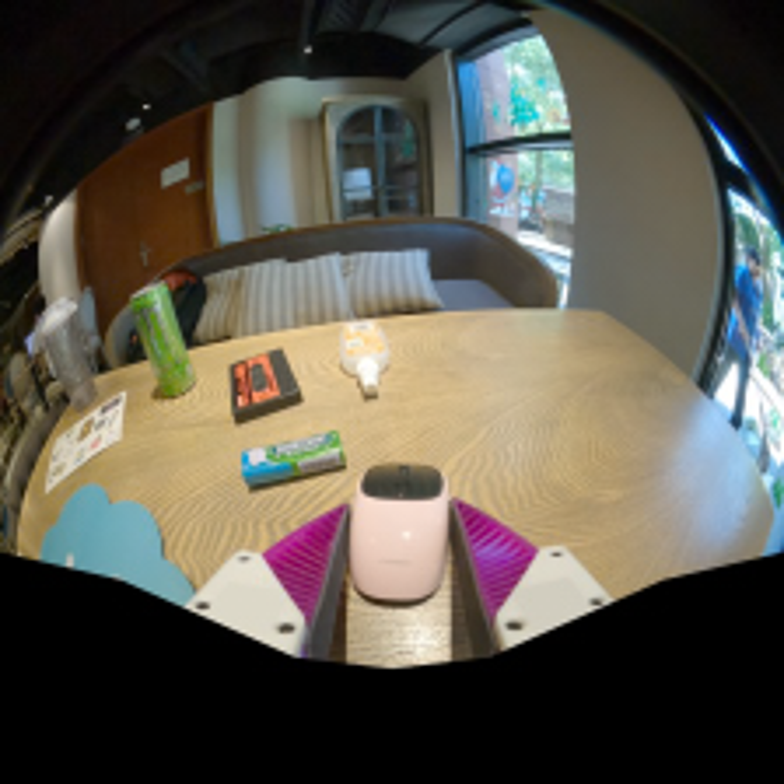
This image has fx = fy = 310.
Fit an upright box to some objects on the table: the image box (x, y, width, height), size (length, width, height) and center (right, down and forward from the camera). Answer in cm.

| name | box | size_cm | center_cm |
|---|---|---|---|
| green blue tube package | [242, 430, 104, 56] | [8.3, 2.5, 2.2] | [-7.9, 5.8, 23.2] |

